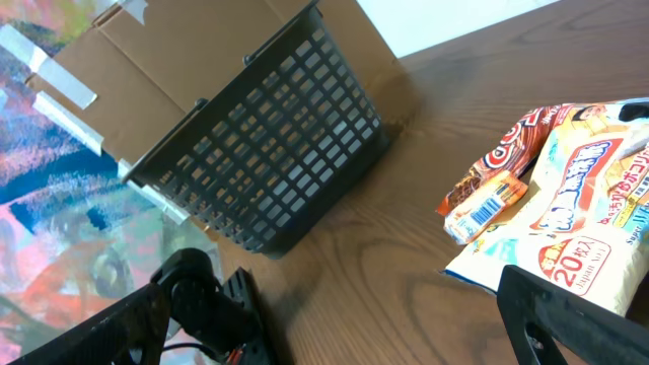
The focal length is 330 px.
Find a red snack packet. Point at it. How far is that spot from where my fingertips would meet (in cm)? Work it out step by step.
Where the fingertips would meet: at (320, 301), depth: about 9.5 cm
Red snack packet: at (517, 151), depth: about 33.8 cm
Ahead = object depth - fingertip depth = 33.8 - 9.5 = 24.3 cm
Right of the fingertips: about 20.3 cm
Down from the fingertips: about -6.5 cm
Straight-line distance = sqrt(ahead^2 + right^2 + down^2) = sqrt(24.3^2 + 20.3^2 + (-6.5)^2) = 32.3 cm
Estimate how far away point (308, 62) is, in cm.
51.2
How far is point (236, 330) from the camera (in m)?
0.411
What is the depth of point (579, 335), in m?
0.061
